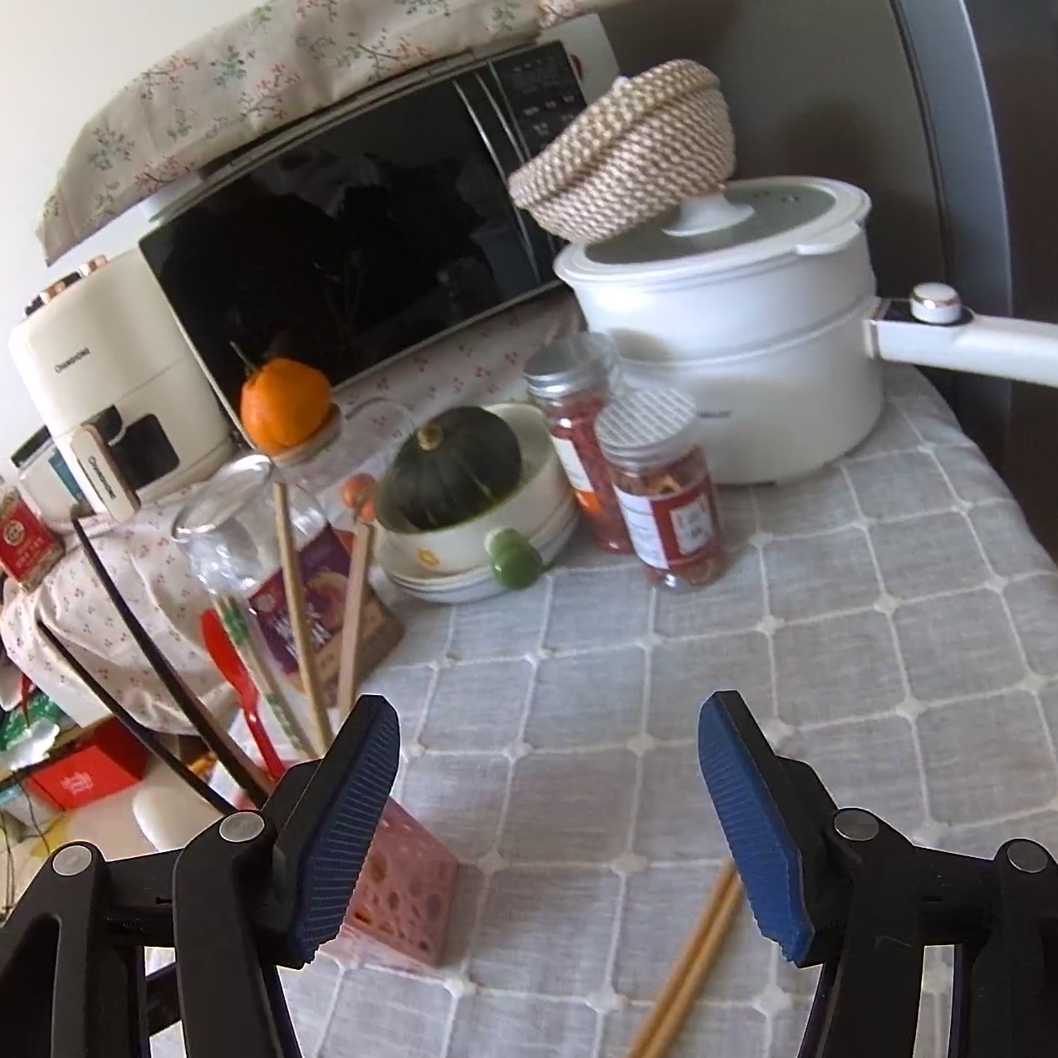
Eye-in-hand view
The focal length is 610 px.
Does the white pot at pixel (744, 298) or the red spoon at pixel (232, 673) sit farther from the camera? The white pot
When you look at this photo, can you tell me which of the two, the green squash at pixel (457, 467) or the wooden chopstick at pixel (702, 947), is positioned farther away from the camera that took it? The green squash
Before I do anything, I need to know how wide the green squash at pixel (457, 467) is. 10.2 cm
